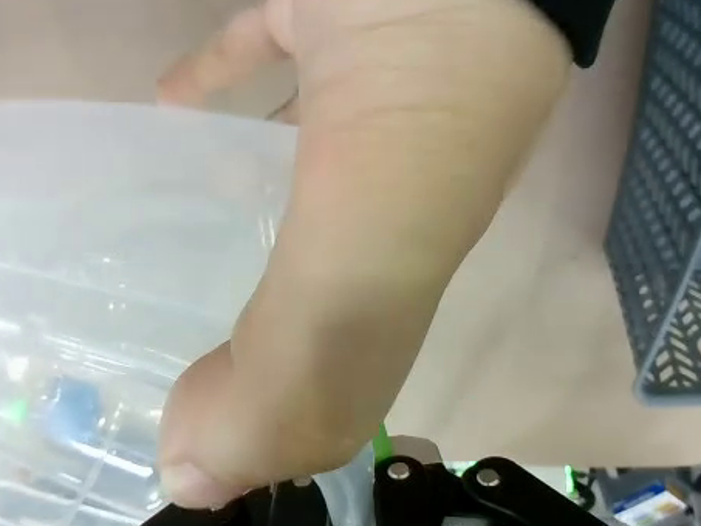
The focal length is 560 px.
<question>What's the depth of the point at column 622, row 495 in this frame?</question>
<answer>roughly 151.3cm</answer>
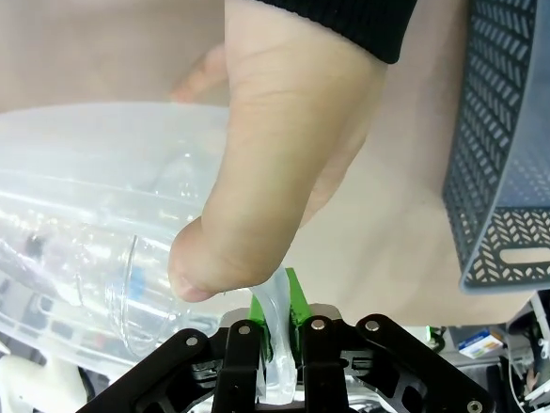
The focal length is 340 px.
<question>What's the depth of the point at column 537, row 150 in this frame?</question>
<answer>roughly 30.6cm</answer>
